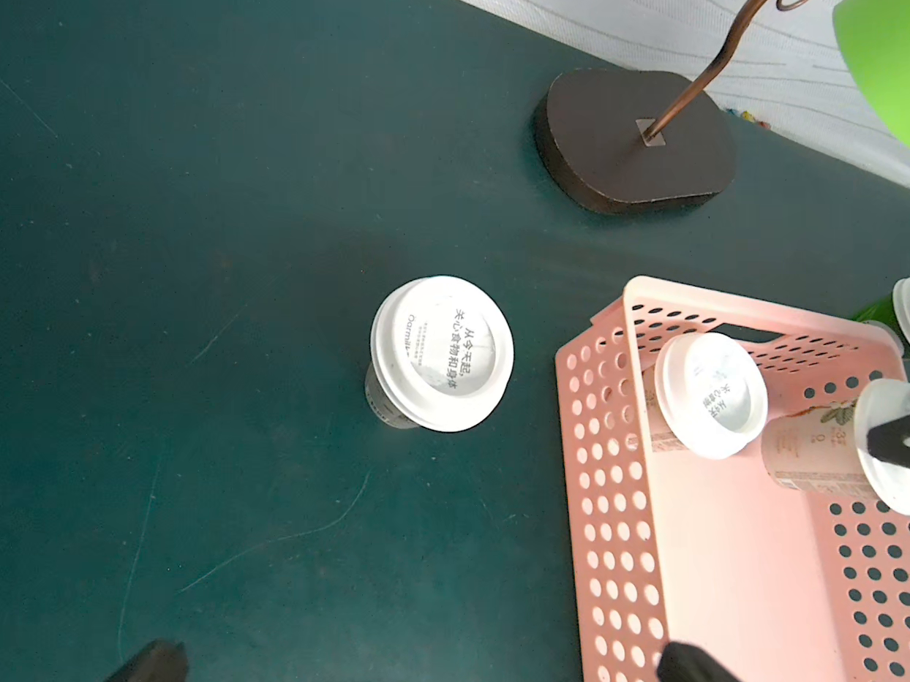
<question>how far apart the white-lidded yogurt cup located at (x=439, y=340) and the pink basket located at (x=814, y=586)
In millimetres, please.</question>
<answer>360 millimetres</answer>
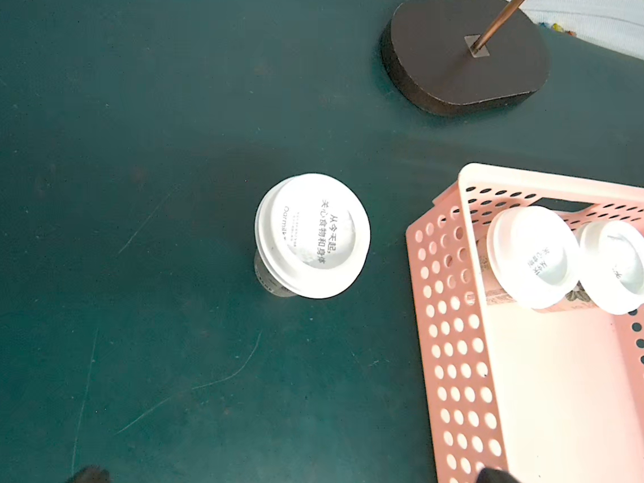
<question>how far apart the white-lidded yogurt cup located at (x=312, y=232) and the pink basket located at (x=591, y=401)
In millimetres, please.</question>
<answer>316 millimetres</answer>
